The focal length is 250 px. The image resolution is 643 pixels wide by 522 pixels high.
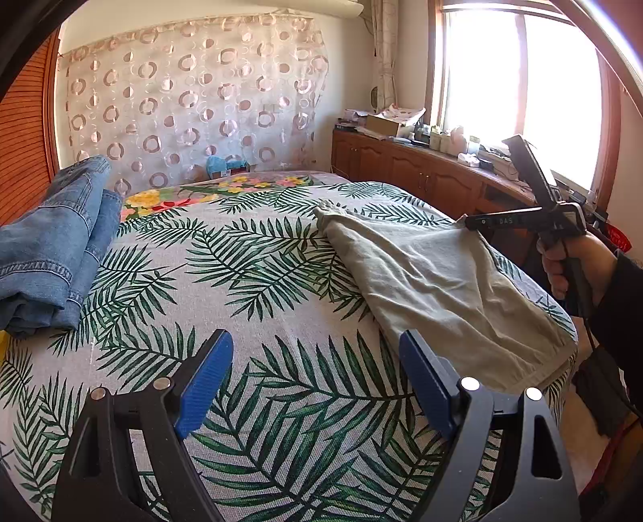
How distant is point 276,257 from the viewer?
0.832 ft

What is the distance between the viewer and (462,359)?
14.6 centimetres

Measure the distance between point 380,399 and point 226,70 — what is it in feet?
6.932

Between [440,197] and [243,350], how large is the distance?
148.4cm

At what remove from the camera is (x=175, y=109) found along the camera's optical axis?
4.392 feet

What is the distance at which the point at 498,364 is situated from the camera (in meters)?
0.136

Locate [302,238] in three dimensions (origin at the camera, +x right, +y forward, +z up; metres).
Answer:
(-0.015, 0.286, 0.037)

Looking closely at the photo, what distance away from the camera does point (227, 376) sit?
145 millimetres

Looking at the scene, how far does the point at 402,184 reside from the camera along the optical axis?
1.543 m

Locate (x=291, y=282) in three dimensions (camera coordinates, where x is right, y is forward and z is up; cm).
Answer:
(-2.1, 22.4, -1.1)

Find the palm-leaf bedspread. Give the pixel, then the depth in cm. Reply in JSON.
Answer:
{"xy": [257, 273], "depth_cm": 23.0}

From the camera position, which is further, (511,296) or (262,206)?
(262,206)

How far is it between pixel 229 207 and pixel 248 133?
68.95 inches

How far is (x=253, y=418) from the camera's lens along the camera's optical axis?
12.5 centimetres

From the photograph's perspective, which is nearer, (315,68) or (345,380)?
(345,380)

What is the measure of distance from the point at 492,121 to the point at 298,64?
5.072ft

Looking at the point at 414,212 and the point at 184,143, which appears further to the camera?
the point at 184,143

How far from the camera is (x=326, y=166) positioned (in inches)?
85.82
